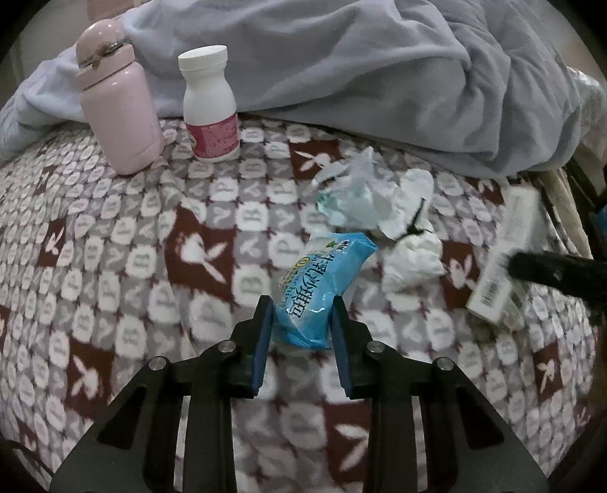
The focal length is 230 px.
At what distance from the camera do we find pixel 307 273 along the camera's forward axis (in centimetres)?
11.4

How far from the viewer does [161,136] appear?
18.9 cm

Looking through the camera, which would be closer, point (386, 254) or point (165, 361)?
point (165, 361)

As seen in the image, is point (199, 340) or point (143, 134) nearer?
point (199, 340)

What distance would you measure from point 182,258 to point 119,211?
3.87 inches

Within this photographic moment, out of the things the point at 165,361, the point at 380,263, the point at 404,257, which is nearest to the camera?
the point at 165,361

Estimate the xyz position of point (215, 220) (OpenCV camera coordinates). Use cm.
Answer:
(-6.3, -2.1, 16.6)

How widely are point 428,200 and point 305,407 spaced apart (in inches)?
6.02

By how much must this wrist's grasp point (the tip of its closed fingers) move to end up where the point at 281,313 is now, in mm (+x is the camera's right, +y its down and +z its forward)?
(-8, -5, -26)

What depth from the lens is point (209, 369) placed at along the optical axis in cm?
6.4

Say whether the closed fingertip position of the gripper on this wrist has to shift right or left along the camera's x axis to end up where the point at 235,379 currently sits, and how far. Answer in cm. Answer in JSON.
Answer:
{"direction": "left", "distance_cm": 2.1}

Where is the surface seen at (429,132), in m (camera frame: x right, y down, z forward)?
(0.117, -0.105, 0.170)

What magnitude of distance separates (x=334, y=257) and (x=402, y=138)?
0.153 meters

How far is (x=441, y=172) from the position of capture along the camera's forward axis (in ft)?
0.656

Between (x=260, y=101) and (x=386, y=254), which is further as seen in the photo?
(x=260, y=101)

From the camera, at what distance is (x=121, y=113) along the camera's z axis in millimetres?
131

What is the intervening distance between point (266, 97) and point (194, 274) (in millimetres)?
179

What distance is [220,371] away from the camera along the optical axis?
65mm

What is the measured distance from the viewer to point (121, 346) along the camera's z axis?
106 millimetres

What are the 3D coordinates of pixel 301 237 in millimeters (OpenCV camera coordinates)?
(1, -7, 163)

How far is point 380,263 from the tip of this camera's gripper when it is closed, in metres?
0.064

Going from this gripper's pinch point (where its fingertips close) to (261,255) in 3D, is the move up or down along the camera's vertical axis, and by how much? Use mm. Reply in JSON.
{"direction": "up", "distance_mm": 30}

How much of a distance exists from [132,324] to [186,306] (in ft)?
0.153

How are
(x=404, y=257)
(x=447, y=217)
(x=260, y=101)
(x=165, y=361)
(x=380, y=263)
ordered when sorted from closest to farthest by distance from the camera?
(x=165, y=361), (x=404, y=257), (x=380, y=263), (x=447, y=217), (x=260, y=101)

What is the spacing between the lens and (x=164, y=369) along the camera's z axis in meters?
0.060

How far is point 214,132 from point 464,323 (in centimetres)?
24.8

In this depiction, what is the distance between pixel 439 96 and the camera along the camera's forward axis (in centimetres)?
14.3
